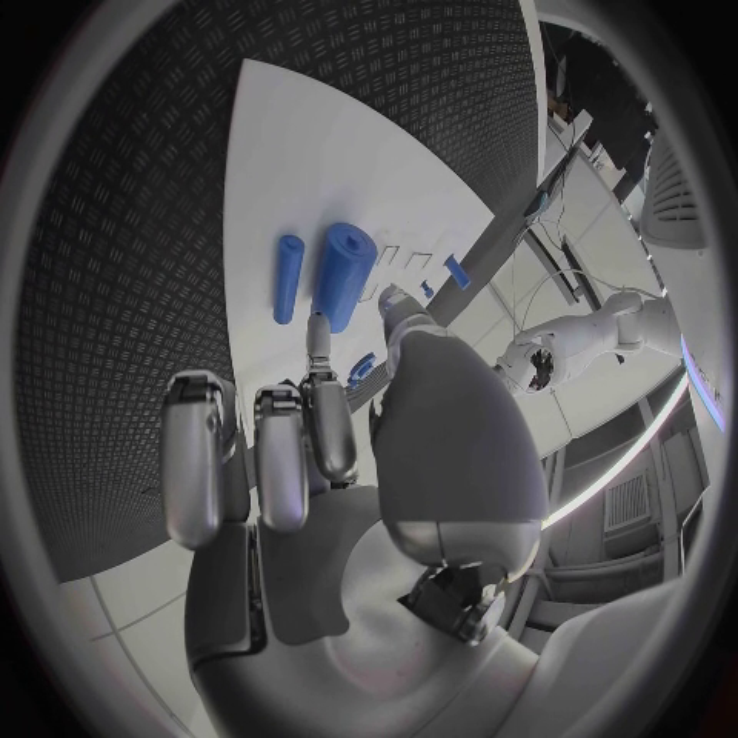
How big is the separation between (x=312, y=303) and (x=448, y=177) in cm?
15.0

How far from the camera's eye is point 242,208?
0.074m

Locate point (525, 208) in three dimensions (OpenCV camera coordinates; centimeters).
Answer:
(43.9, -34.6, 39.8)

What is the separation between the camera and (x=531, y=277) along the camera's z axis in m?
1.027

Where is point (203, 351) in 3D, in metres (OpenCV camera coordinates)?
(-0.116, -0.009, 0.122)

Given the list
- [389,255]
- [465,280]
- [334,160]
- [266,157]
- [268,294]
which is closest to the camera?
[266,157]

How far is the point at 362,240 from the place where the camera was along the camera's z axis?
117mm

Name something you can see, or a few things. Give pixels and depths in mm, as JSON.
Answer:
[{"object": "thin cylinder", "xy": [288, 275], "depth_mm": 106}, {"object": "thick cylinder", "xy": [343, 272], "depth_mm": 116}]

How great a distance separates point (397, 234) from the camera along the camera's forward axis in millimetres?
168

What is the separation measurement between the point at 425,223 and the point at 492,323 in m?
1.376

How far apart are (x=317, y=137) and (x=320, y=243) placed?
5.7cm

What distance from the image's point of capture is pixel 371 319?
27.4 centimetres

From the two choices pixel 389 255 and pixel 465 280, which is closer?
pixel 389 255

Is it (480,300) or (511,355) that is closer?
(511,355)

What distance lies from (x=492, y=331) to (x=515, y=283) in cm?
31.0

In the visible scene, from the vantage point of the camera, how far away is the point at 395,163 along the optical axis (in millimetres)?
109

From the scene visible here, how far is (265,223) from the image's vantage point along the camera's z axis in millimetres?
88

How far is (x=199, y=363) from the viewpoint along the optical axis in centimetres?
12.4
